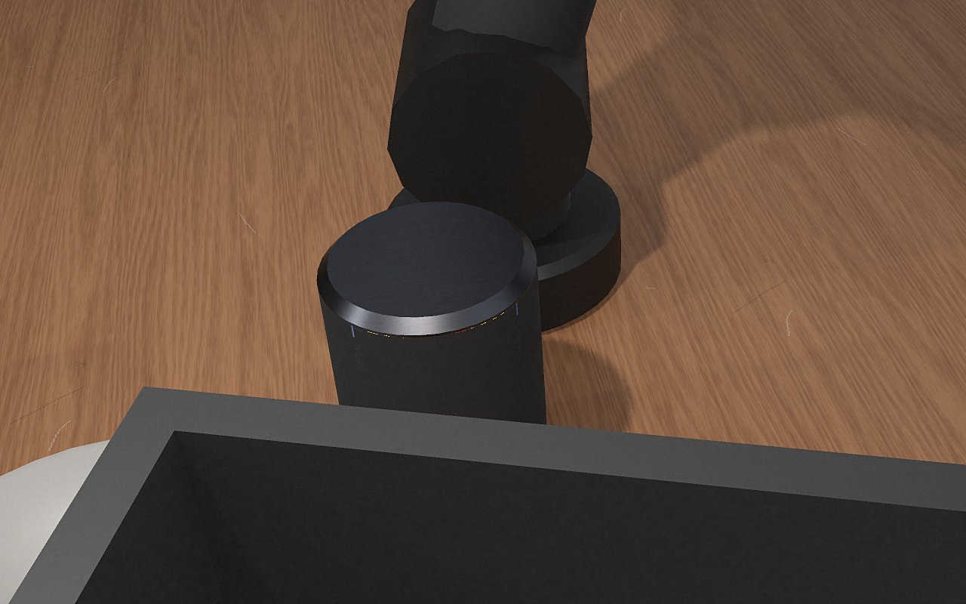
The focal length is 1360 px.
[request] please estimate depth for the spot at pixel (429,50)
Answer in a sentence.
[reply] The scene depth at the spot at pixel (429,50) is 0.53 m.
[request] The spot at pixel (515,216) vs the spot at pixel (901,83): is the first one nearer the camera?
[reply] yes
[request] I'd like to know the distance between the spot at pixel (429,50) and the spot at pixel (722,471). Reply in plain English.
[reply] Straight-line distance, the spot at pixel (429,50) to the spot at pixel (722,471): 0.35 m.
